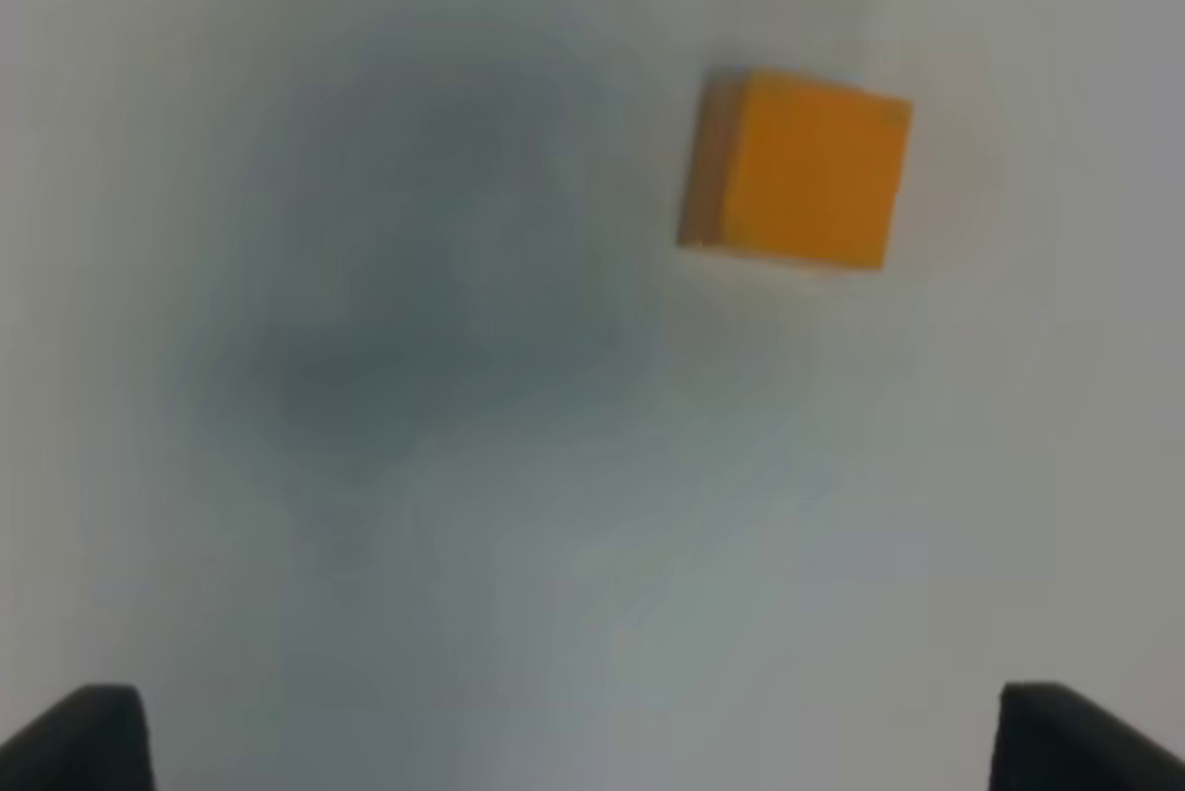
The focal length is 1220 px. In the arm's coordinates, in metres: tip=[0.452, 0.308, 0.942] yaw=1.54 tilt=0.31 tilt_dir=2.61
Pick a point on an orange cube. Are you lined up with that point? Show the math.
Orange cube: pixel (797, 166)
Where the gripper would land: (443, 444)
Gap right in the image ~ 0.082 m
Gap up in the image ~ 0.070 m
Image right, in the arm's axes = (cos(yaw), sin(yaw)) = (cos(1.54), sin(1.54)) = (0.031, 1.000)
Image up, in the arm's axes = (-sin(yaw), cos(yaw)) = (-1.000, 0.031)
Move = gap right * image right + gap up * image up = 0.082 * (0.031, 1.000) + 0.070 * (-1.000, 0.031) = (-0.067, 0.084) m
New position = tip + move = (0.452, 0.308) + (-0.067, 0.084) = (0.385, 0.392) m
Length of the move = sqrt((-0.067)**2 + 0.084**2) = 0.107 m
Lined up (within 0.02 m)? 0.107 >= 0.02, so no
